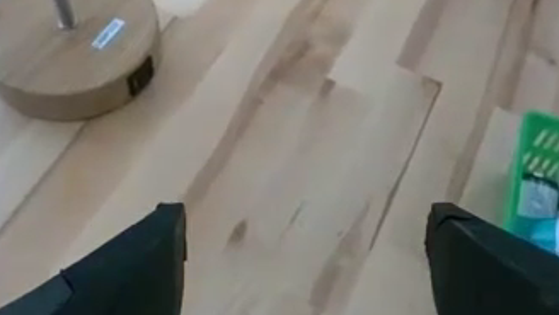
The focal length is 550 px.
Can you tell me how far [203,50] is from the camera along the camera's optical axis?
46.1 centimetres

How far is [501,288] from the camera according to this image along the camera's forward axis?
8.0 centimetres

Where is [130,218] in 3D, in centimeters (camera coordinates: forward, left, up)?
(37.7, 10.3, -4.2)

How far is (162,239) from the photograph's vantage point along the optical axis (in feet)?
0.286

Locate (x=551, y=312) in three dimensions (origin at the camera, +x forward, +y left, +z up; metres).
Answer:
(0.070, -0.033, -0.019)

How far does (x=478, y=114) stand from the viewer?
1.468ft

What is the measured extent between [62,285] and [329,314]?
302 mm

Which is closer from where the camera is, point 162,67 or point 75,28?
point 75,28

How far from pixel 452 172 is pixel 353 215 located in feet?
0.282

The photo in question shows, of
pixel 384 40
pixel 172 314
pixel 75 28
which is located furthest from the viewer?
pixel 384 40

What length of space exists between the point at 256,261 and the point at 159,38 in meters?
0.195

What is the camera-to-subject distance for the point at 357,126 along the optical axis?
0.432m

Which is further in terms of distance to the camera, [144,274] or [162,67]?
[162,67]

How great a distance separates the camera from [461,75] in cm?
46.8

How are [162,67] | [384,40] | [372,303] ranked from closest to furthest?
[372,303] → [162,67] → [384,40]

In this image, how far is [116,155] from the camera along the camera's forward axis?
40.2 centimetres

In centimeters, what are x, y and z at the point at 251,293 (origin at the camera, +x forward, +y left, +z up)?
(35.8, 1.8, -8.7)

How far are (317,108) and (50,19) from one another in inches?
8.73

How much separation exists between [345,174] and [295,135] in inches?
1.91

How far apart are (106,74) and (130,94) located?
0.027 m

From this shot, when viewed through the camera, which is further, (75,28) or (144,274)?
(75,28)

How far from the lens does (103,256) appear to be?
0.263 ft

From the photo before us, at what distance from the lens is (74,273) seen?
0.074 m
